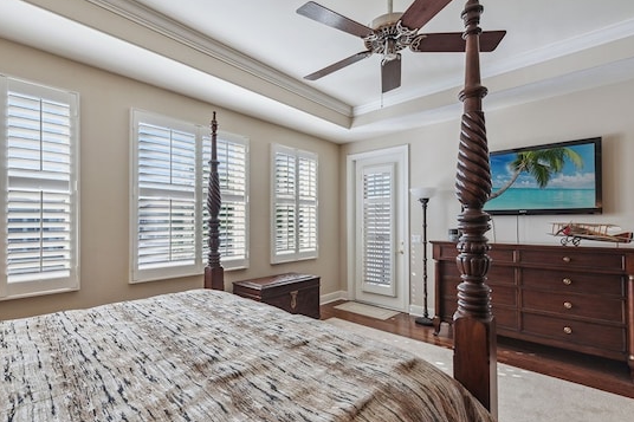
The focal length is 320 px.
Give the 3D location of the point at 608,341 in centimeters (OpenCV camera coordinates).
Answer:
(240, 109, 273)

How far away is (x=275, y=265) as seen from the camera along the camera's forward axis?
163 inches

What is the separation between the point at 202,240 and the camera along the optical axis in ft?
10.8

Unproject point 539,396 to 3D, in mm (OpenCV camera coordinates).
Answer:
(1600, 1349, 2329)

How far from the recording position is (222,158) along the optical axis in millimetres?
3561

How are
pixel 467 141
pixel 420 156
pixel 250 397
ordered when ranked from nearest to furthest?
pixel 250 397, pixel 467 141, pixel 420 156

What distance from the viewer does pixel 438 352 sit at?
3.06 meters

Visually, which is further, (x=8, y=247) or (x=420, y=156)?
(x=420, y=156)

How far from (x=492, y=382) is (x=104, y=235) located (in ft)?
9.53

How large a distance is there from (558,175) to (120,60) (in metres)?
4.21

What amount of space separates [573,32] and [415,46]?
5.95ft

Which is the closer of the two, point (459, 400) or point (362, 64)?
point (459, 400)

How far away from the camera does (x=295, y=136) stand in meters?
4.50

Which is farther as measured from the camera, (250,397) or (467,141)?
(467,141)

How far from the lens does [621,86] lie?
315cm

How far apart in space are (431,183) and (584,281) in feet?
6.30

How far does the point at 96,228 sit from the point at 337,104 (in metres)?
3.08

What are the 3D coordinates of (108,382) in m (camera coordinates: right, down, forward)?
(-0.68, 0.56, 0.96)

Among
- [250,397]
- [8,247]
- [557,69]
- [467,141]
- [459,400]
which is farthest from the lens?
[557,69]

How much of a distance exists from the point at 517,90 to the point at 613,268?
182cm

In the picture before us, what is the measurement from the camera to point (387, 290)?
15.4 ft

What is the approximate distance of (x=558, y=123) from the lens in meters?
3.45

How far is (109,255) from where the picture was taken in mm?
2634
